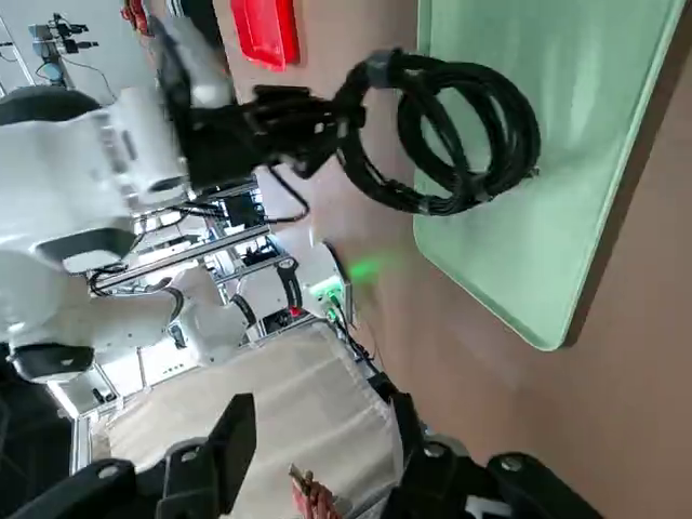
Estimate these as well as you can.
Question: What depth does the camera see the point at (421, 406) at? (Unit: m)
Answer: 0.888 m

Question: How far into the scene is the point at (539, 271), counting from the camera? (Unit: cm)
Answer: 44.7 cm

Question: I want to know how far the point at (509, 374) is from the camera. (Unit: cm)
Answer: 56.3 cm

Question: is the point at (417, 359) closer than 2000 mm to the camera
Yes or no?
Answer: Yes

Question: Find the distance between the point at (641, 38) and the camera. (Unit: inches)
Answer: 11.2 in

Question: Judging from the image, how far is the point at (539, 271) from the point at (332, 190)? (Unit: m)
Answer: 0.553 m

